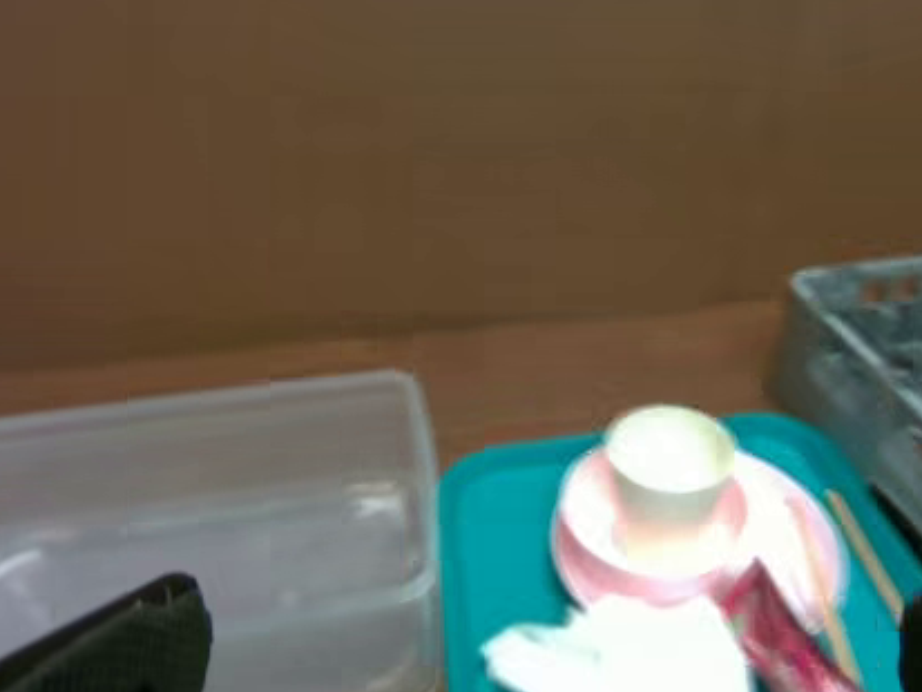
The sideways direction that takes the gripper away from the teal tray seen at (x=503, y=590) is right.
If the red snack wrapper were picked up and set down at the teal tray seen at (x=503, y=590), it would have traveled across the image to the left.
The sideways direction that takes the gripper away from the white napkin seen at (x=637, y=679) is left.
